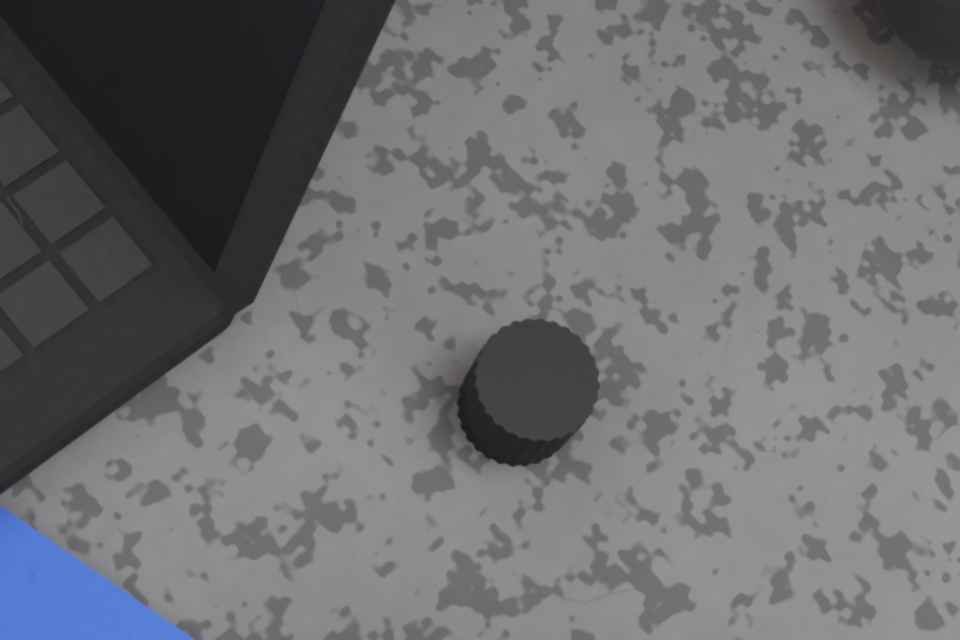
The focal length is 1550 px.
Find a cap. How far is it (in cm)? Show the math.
Location: (527, 392)
Edges: (482, 452), (572, 333)
Size in pixels = √((572 - 482)² + (452 - 333)²) = 149 px
True size ≈ 3.9 cm
Depth = focal length · true size / size in pixels = 1550 · 3.9 / 149 = 40.6 cm
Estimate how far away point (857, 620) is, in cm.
40.1
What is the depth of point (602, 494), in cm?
40.0
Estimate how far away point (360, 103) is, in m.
0.422
